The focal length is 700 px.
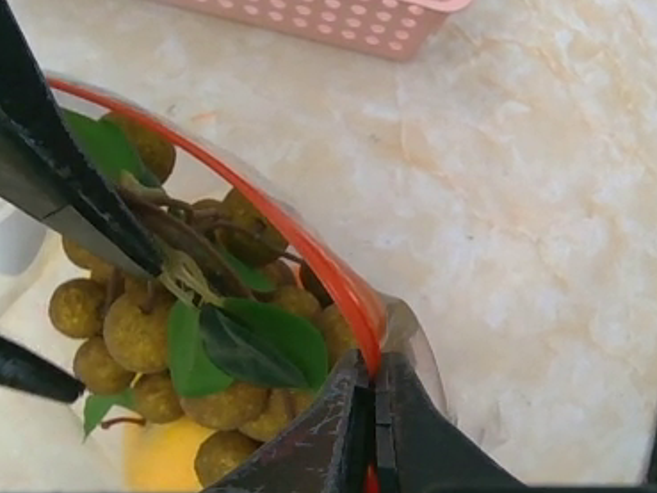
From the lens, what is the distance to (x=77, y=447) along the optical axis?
37.9cm

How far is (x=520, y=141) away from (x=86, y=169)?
0.379 metres

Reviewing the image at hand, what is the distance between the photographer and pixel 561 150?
0.461 metres

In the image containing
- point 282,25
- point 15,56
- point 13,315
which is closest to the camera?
point 15,56

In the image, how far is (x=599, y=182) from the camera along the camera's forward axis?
1.513 ft

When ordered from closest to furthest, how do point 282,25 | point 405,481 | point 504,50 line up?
point 405,481, point 282,25, point 504,50

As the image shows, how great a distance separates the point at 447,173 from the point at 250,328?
28.7 cm

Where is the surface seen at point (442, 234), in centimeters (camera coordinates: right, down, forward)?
(7.2, -0.8, 43.5)

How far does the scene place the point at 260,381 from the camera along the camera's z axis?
0.599ft

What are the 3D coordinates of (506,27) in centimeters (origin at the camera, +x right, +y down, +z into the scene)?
(12.3, -15.0, 47.3)

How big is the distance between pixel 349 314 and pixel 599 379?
352mm

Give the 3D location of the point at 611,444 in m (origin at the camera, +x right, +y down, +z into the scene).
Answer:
(0.180, 0.126, 0.426)

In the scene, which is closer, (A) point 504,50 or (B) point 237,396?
(B) point 237,396

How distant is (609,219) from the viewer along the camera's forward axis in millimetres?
457

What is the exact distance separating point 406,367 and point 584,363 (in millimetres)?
346

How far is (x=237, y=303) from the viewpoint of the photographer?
182 mm

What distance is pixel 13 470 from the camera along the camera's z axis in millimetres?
372

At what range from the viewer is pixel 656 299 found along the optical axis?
45.1 centimetres

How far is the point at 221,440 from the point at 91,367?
0.055m

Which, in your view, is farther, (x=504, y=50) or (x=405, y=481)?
(x=504, y=50)

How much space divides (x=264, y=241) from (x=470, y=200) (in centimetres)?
26.8

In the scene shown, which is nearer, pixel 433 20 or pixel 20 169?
pixel 20 169

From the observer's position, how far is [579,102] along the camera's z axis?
47.1 cm
